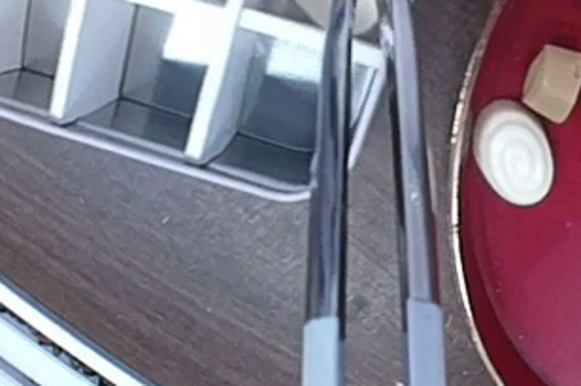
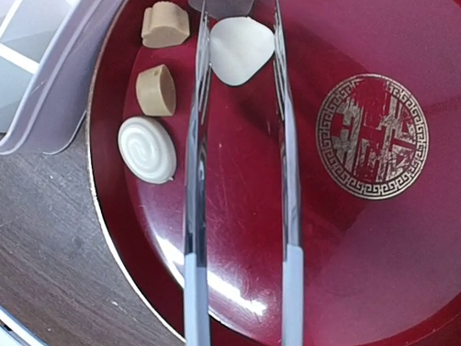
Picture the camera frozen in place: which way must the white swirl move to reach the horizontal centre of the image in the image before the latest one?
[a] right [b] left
b
